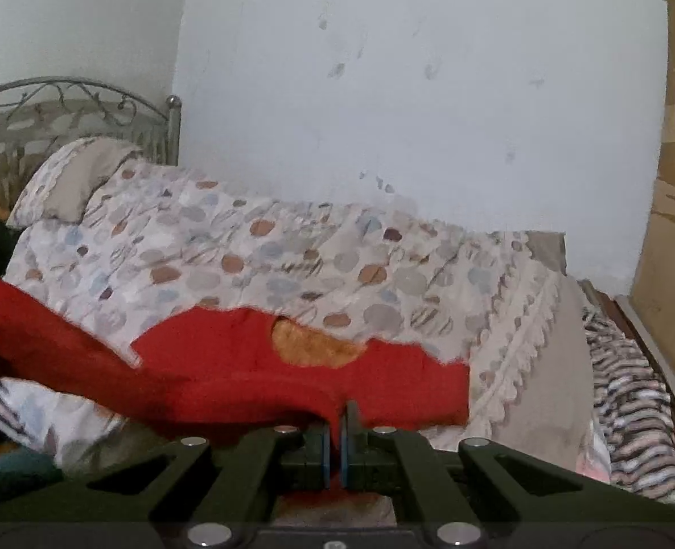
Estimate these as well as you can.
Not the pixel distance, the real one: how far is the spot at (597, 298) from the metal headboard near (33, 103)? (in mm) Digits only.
2321
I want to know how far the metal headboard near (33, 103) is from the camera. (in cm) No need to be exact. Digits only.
131
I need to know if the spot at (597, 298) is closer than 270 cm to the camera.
Yes
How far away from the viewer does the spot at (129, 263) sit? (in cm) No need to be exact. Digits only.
84
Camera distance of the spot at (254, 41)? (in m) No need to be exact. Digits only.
1.83
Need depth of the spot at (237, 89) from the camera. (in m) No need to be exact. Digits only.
1.93
